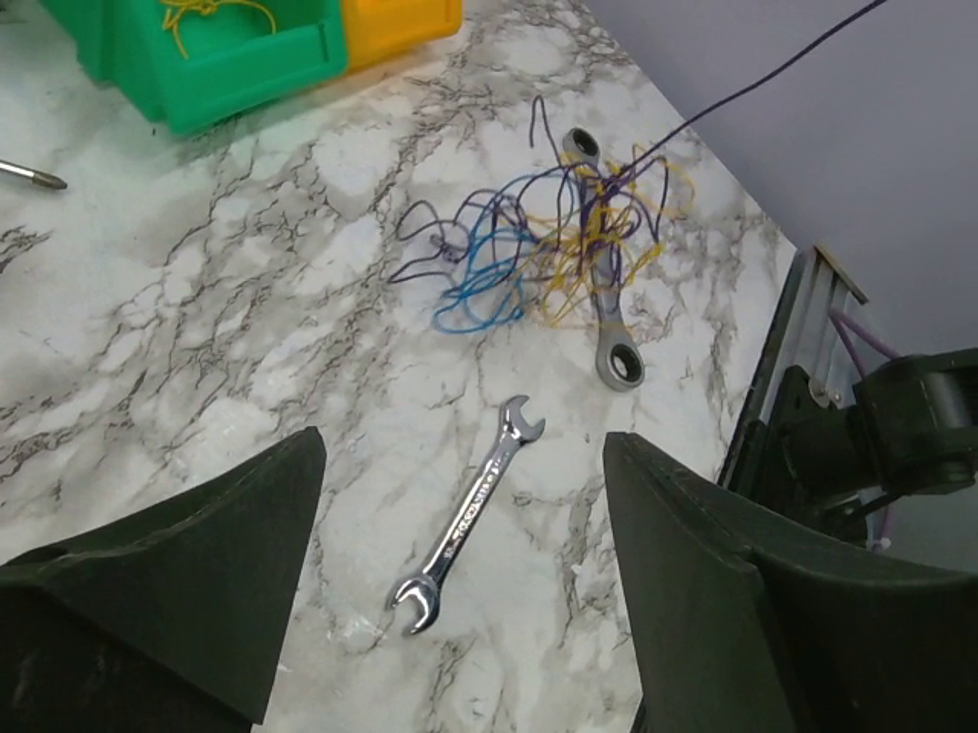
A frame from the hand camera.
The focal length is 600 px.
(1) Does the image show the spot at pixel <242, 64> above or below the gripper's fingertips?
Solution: above
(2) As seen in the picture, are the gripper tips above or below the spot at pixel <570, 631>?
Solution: above
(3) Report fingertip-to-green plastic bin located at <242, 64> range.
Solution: 10.2 in
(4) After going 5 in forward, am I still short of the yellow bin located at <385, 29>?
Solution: yes
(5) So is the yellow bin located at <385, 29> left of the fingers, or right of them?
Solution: left
